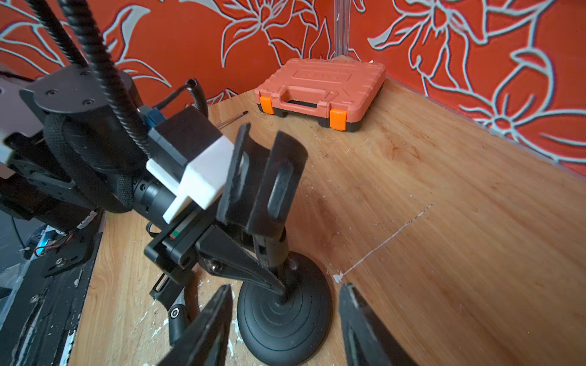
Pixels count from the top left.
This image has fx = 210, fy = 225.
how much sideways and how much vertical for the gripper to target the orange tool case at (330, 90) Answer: right 9.1 centimetres, then up 4.9 centimetres
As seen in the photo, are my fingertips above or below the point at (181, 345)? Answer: above
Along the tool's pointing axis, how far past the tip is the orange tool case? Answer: 41.4 centimetres
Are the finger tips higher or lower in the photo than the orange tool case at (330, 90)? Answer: lower
